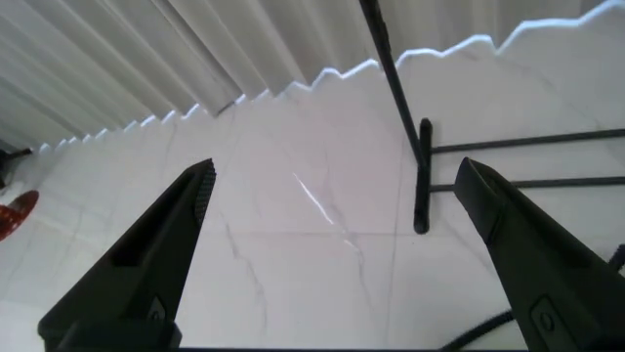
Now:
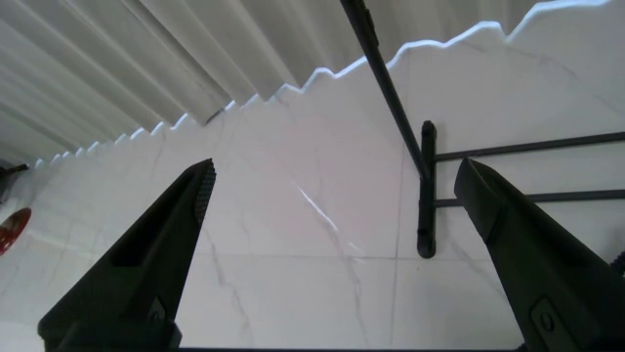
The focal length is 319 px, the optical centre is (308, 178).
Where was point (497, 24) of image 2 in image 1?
[488, 38]
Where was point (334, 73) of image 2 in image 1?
[340, 74]
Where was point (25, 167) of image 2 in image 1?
[29, 152]
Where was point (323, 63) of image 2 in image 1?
[331, 63]
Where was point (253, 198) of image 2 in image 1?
[264, 183]
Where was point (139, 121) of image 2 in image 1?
[151, 109]
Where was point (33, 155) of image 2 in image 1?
[38, 140]
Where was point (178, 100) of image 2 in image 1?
[191, 90]
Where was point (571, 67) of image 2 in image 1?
[549, 78]
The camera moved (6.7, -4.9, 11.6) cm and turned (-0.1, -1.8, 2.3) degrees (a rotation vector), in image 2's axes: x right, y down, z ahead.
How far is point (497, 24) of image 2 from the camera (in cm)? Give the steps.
Same point in image 1: (488, 38)
Lens distortion: small
Corrected for the turn = (488, 38) rotated by (0.1, 1.8, -2.3) degrees = (496, 27)
Disparity in y = 27 - 24 = 3 px, too small to triangulate
Depth by eye ≈ 101.5 cm
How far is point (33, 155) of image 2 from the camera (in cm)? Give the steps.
Same point in image 1: (38, 140)
Lens distortion: small
Corrected for the turn = (38, 140) rotated by (0.1, 1.8, -2.3) degrees = (53, 151)
Disparity in x = 53 - 33 = 20 px
Pixels from centre = 53 - 308 = -255 px
Depth = (focal length · move right - pixels from centre · move ahead) / disparity = (319 · 6.7 - (-255) · 11.6) / 20 = (2137.3 - (-2958)) / 20 = 5095.3 / 20 = 254.8 cm
